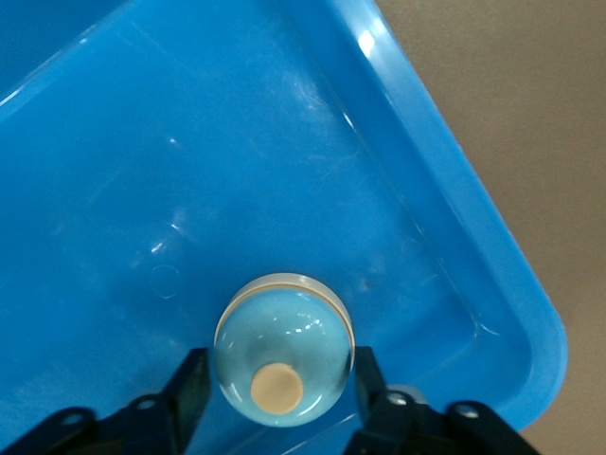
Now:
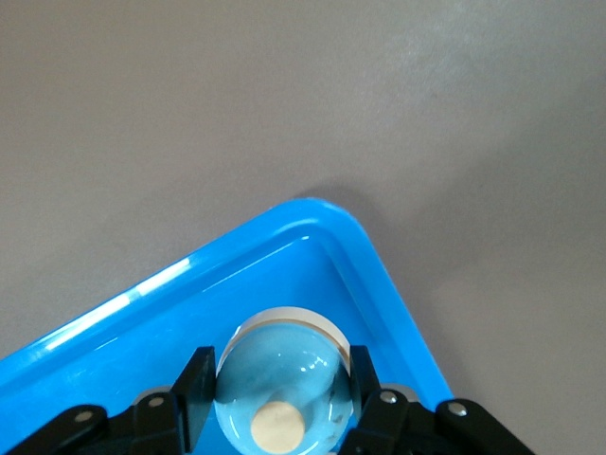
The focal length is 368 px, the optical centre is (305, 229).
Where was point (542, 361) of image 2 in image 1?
[575, 110]
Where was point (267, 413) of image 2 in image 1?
moved
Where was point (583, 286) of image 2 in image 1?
out of view
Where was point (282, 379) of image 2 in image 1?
moved
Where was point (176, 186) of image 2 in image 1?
out of view
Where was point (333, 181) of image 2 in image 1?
out of view
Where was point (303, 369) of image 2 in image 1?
moved
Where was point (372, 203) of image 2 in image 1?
out of view
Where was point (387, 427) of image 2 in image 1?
on the gripper
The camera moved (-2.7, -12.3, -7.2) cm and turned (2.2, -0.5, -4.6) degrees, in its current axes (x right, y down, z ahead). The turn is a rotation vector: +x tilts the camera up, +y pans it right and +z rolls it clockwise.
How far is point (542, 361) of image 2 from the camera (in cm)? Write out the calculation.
In image 1: (575, 110)
Lens distortion: small
With the camera's turn undone = (575, 110) rotated by (-2.2, 0.5, 4.6) degrees = (585, 147)
Shift in y = 147 − 361 = -214 px
Pixels from centre = 147 − 229 = -82 px
Depth = (focal length × move down − pixels from centre × move ahead) / shift = (368 × (-12.3) − (-82) × (-7.2)) / (-214) = (-4526.4 − 590.4) / (-214) = -5116.8 / (-214) = 23.9 cm
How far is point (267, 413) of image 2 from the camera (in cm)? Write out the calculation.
In image 1: it moved, so can't triangulate
Depth by eye ≈ 12.8 cm
